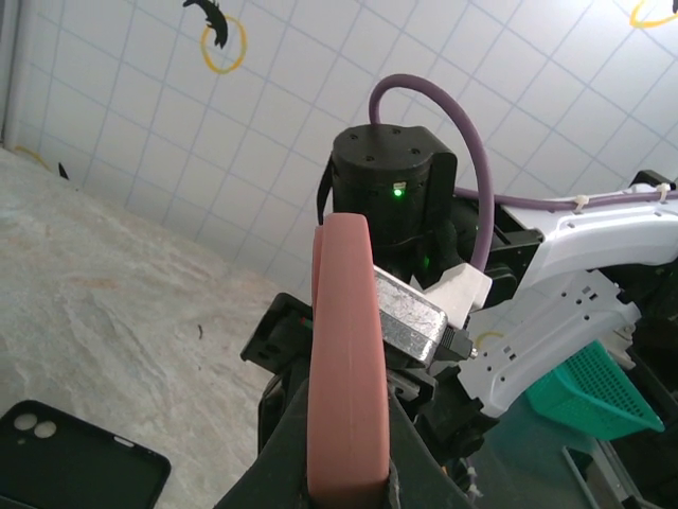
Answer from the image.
what's the real distance the spot at pixel 359,239 to the spot at pixel 313,163
1. 1.21 metres
2. 0.63 metres
3. 0.32 metres

2

I want the depth gap: how far behind the spot at pixel 359,239 is the spot at pixel 561,33?
1. 1.06 metres
2. 0.50 metres

2

What's the depth to the spot at pixel 152,33?
1. 0.42 metres
2. 0.61 metres

2

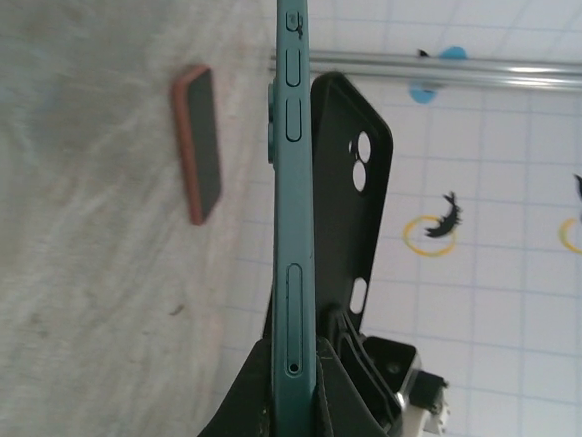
what's the real distance the spot at pixel 550,402 to the spot at pixel 476,127
1. 0.21 metres
2. 0.30 metres
3. 0.14 metres
4. 0.44 metres

4

I want the depth gap: how far behind the spot at pixel 389,147 is the spot at pixel 490,169?
1. 0.23 metres
2. 0.42 metres

2

What's the depth to the spot at pixel 132,389?
1. 0.16 metres
2. 0.31 metres

2

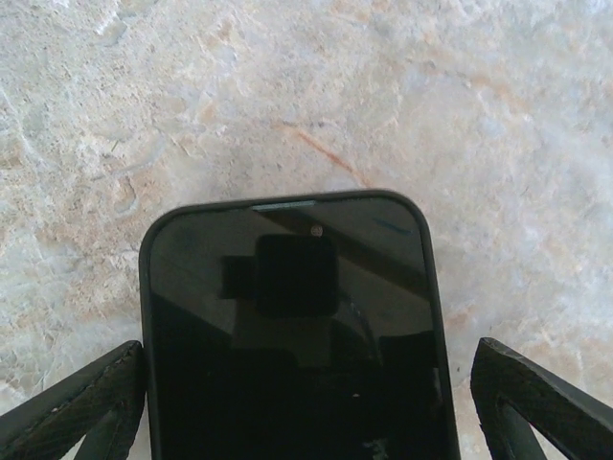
what's the real distance the spot at pixel 274,396 to the spot at pixel 362,159
1. 0.13 metres
2. 0.07 metres

2

What's the depth to the spot at pixel 266,233?
1. 0.10 metres
2. 0.03 metres
3. 0.06 metres
4. 0.17 metres

1

